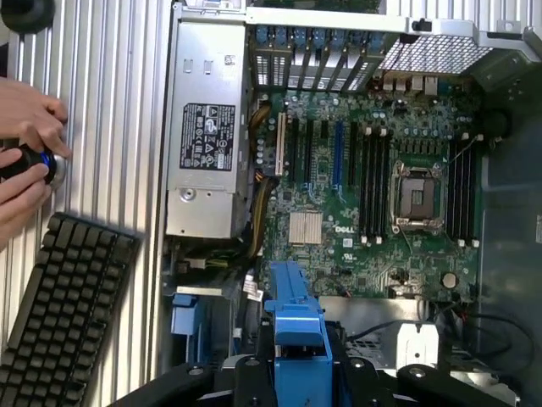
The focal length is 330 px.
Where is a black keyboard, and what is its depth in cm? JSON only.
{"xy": [60, 314], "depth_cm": 45.8}
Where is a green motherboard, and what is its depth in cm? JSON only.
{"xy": [363, 186], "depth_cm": 47.1}
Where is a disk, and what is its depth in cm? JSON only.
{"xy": [297, 339], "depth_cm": 12.1}
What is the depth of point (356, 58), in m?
0.380
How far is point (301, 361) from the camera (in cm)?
11.4
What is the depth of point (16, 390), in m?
0.458
